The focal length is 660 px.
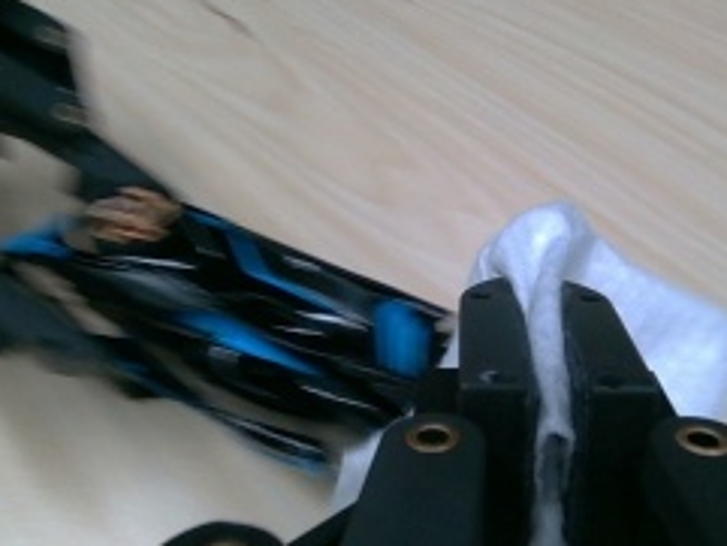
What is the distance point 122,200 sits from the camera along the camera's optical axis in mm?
164

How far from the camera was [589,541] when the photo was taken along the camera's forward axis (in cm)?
7.3

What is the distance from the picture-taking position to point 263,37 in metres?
0.340

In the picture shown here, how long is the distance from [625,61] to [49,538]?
0.289 meters

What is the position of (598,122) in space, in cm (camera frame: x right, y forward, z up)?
(10.1, 27.0, 6.5)

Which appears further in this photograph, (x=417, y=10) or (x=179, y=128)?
(x=417, y=10)

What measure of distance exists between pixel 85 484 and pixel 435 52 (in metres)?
0.235

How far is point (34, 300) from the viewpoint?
161mm

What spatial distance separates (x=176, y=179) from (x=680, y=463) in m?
0.242

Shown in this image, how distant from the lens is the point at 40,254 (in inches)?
6.23

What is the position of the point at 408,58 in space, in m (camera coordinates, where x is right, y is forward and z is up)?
(0.023, 0.315, 0.102)

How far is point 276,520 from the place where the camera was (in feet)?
0.574

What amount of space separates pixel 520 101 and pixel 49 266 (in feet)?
0.664

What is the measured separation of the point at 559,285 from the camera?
91mm

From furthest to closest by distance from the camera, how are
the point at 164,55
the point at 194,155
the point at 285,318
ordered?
the point at 164,55 > the point at 194,155 > the point at 285,318

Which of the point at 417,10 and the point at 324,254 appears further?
the point at 417,10

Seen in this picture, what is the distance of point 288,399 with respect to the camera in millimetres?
158
